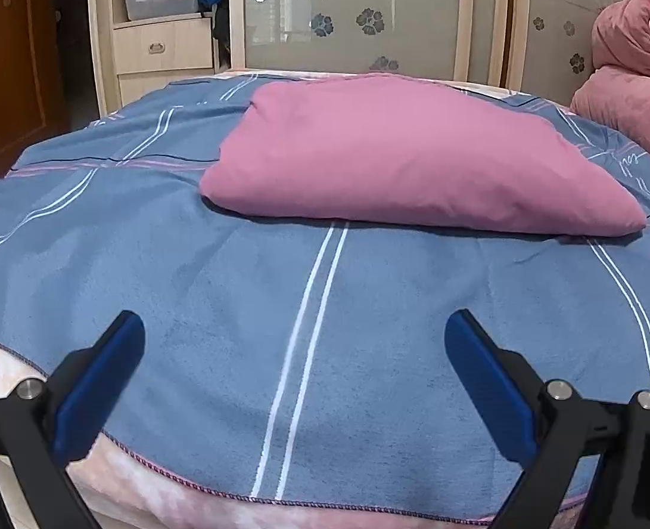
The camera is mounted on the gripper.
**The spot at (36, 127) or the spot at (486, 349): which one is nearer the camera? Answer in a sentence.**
Measured from the camera, the closer of the spot at (36, 127) and the spot at (486, 349) is the spot at (486, 349).

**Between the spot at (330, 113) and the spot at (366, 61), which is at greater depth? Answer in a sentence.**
In this photo, of the spot at (330, 113) and the spot at (366, 61), the more distant one is the spot at (366, 61).

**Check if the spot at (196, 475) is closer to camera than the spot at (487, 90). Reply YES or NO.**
YES

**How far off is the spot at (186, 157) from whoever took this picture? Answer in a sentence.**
The estimated depth of the spot at (186, 157) from the camera is 443 mm.

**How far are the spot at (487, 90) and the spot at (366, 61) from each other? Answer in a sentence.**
The spot at (487, 90) and the spot at (366, 61) sit about 430 mm from each other.

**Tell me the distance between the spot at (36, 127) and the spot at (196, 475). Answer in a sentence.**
The Euclidean distance from the spot at (36, 127) to the spot at (196, 475) measures 2335 mm.

